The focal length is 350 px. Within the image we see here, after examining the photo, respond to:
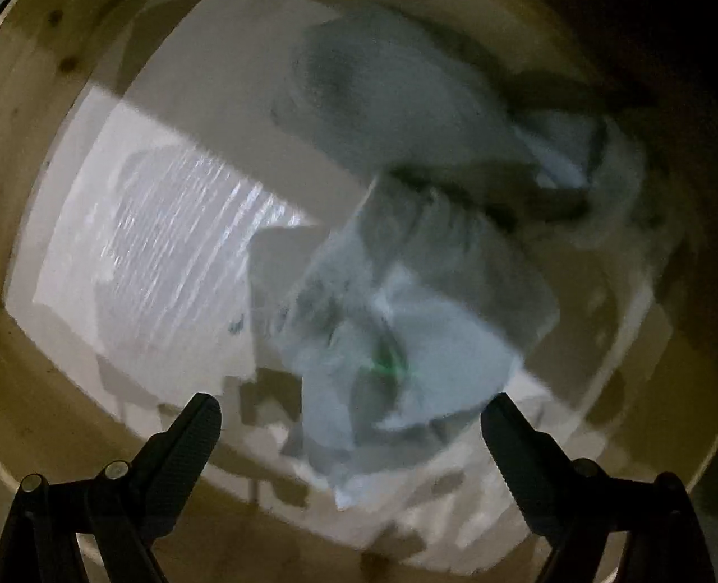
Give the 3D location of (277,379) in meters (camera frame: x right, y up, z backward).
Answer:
(-0.031, -0.033, -0.125)

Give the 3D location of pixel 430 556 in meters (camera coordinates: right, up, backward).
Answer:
(0.041, -0.146, -0.147)

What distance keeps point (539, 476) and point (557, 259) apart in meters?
0.093

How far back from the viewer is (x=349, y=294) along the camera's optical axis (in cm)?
10.9

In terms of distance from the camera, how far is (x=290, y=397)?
12.7cm

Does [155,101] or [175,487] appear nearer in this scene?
[175,487]

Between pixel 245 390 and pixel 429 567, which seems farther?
pixel 429 567

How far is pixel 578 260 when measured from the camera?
12.7 centimetres

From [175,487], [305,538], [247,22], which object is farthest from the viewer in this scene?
[305,538]

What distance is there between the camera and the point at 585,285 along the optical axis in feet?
0.424

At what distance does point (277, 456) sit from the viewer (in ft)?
0.428

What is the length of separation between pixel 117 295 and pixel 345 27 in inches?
5.51

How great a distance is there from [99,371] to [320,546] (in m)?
0.137

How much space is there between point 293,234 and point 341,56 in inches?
2.80

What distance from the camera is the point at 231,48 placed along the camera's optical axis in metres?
0.104

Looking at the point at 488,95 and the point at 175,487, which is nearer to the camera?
the point at 175,487

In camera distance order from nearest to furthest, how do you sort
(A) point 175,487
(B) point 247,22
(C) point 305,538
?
(A) point 175,487, (B) point 247,22, (C) point 305,538

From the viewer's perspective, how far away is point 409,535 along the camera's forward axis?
5.61 inches

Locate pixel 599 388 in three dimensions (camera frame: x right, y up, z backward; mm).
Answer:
(122, -48, -139)

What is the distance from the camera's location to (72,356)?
117 millimetres

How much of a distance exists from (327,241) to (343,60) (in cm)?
7.0

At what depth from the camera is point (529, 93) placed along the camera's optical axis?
0.113m

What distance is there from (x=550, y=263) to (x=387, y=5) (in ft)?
0.412
